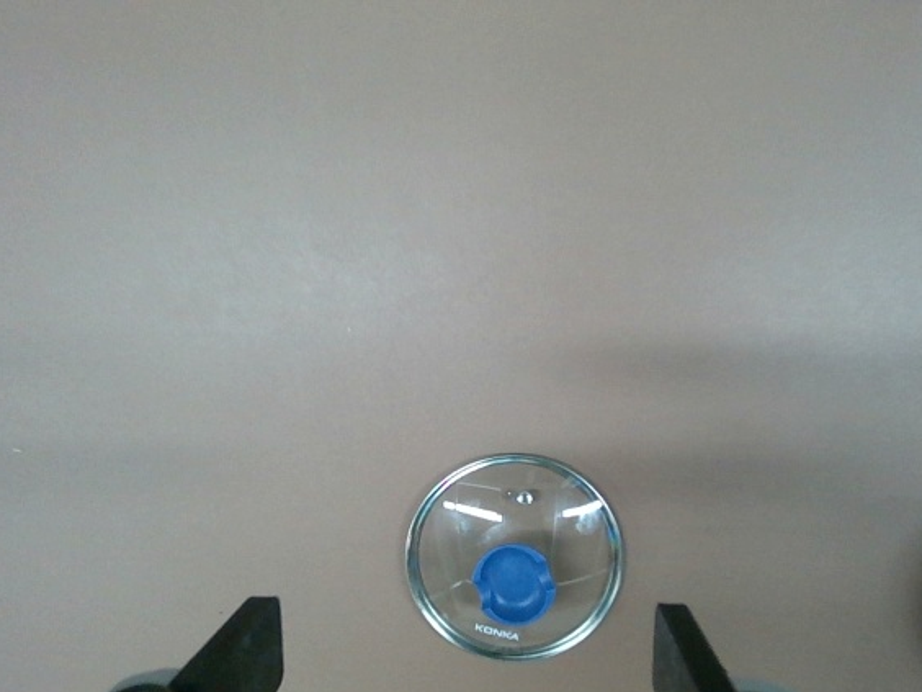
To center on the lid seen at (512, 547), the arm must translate right.
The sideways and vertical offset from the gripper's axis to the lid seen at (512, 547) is 1 centimeter right and 7 centimeters down.
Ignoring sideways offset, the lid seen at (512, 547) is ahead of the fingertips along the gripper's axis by 29 centimeters.
